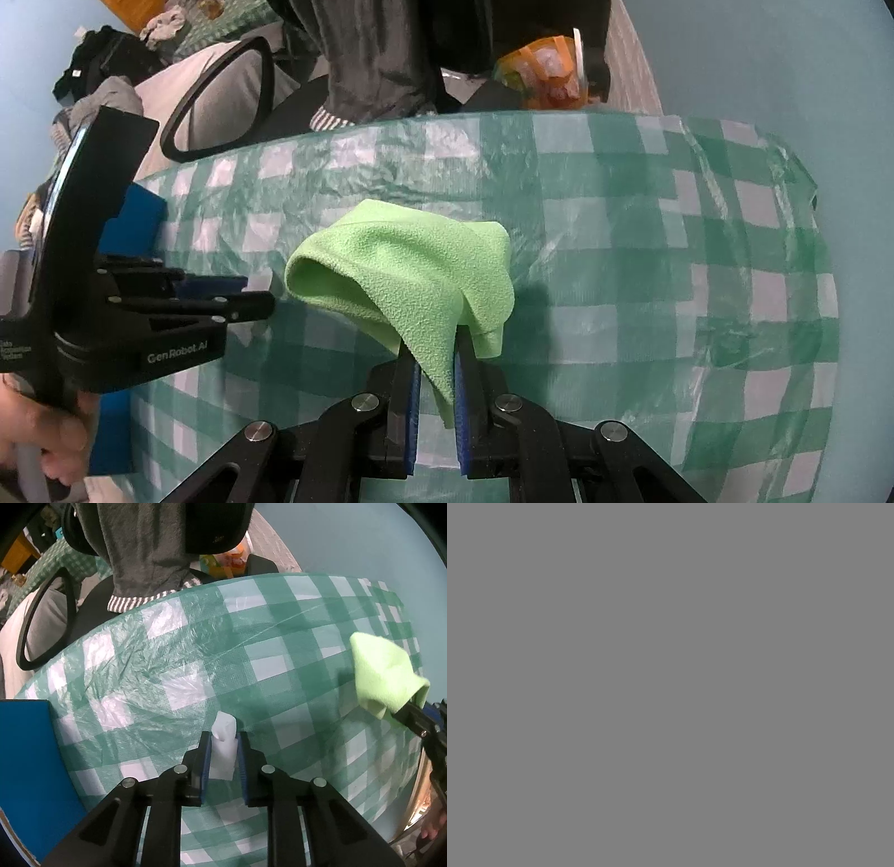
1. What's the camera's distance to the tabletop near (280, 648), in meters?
0.136 meters
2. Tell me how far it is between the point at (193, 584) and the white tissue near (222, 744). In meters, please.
0.349 meters
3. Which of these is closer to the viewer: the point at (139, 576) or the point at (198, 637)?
the point at (198, 637)
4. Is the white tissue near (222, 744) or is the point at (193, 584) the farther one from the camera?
the point at (193, 584)
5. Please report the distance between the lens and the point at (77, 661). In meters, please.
0.122 meters
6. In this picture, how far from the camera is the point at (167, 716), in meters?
0.128 meters
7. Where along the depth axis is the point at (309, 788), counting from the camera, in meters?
0.065 meters
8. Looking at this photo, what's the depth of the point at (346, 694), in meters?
0.140 meters
